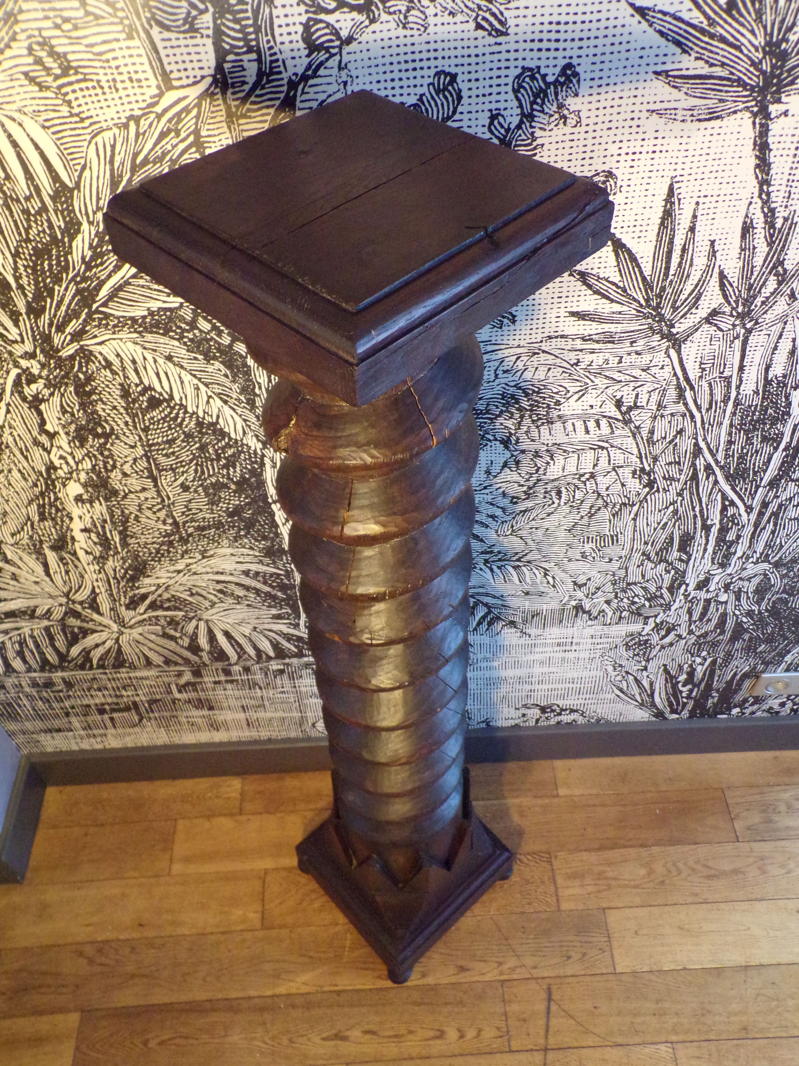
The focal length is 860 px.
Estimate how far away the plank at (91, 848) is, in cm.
162.9
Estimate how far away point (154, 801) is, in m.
1.683
